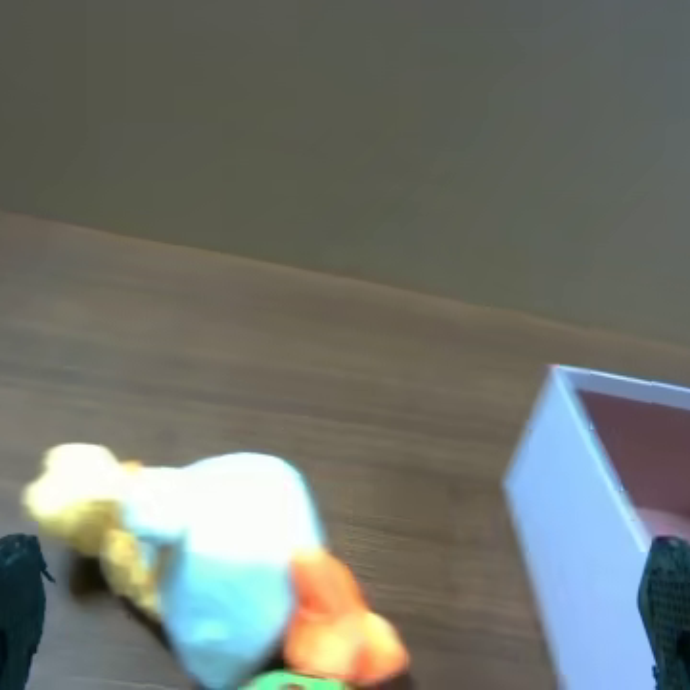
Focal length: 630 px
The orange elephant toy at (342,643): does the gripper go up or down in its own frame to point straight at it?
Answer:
down
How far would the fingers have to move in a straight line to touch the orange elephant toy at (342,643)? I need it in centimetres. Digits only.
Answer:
16.8
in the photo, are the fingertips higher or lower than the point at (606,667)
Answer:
higher
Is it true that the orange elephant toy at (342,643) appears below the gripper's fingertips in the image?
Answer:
yes
